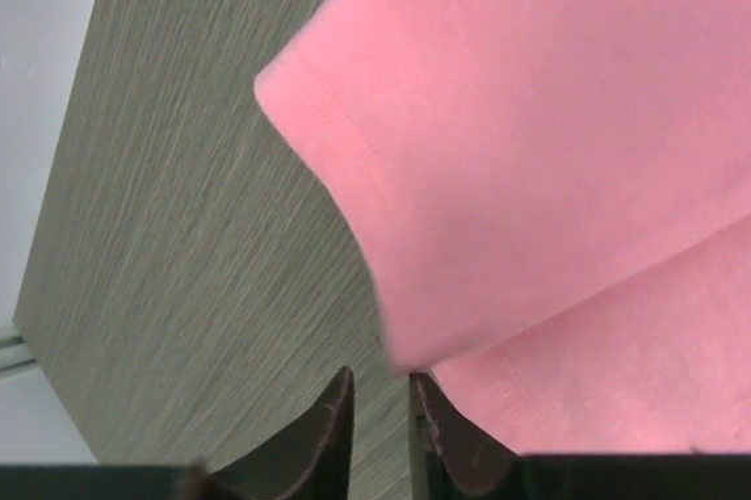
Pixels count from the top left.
(1) is it lined up with the sleeve within 1 inch or not
Options: Yes | No
Solution: No
(2) Left or right of the gripper: the pink cloth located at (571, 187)?
Options: left | right
Solution: right
(3) How much further along its pointing direction must the tool tip go to reach the level of the sleeve?
Options: 1.8 inches | 3.5 inches
Solution: 1.8 inches
(4) What's the forward offset of the pink cloth from the fingertips along the tool axis?
Options: 0.8 inches | 3.9 inches | 2.3 inches | 1.3 inches
Solution: 1.3 inches
